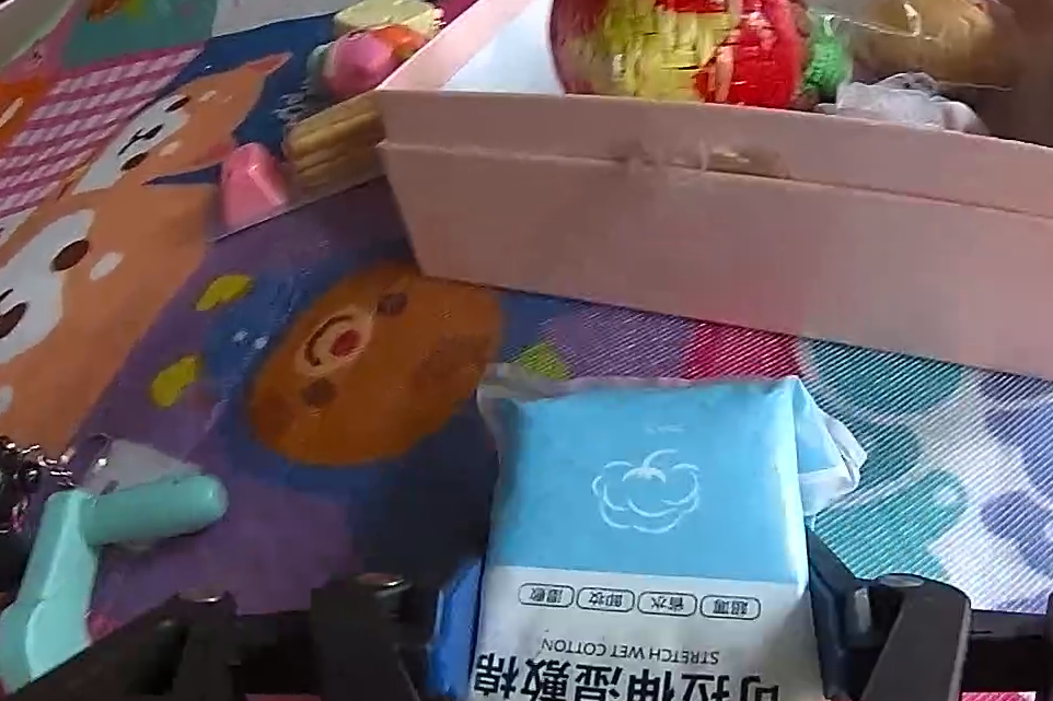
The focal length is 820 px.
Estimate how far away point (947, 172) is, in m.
0.17
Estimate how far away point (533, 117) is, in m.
0.20
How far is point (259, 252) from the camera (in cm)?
28.5
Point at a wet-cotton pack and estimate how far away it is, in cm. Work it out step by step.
Pixel: (644, 541)
Edges: (484, 562), (809, 587)
Size in the image = √((809 − 484)² + (587 − 562)²) = 326 px
Real size ≈ 4.7 cm
Depth = focal length × real size / size in the image = 820 × 4.7 / 326 = 11.8 cm
